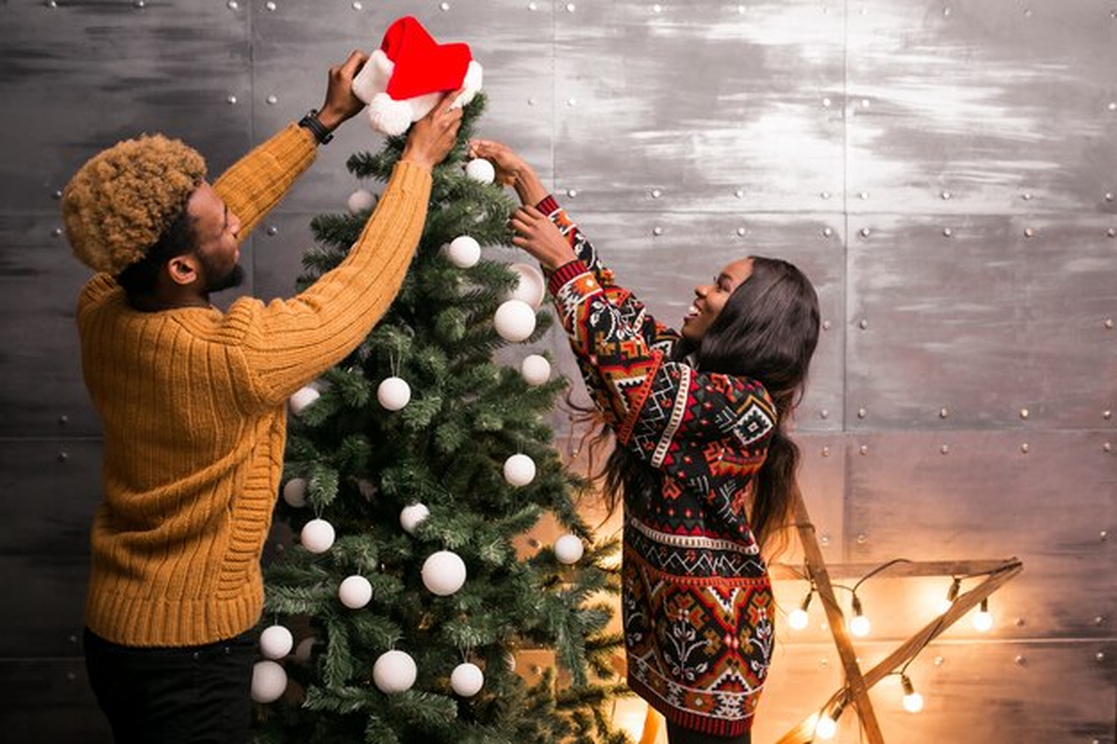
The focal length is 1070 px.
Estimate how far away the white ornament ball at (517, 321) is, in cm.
199.8
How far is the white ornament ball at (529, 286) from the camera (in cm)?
215.0
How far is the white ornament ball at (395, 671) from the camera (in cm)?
198.3
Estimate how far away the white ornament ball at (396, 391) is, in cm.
198.2
